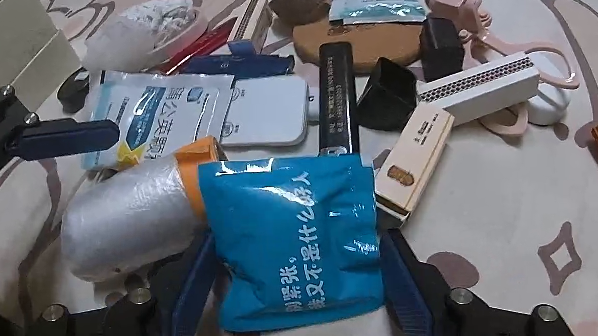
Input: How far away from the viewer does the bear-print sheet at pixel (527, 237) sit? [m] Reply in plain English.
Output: Maybe 0.112 metres.
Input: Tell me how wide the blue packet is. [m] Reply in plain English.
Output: Roughly 0.059 metres.
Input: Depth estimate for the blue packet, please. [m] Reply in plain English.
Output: The depth is 0.104 metres.
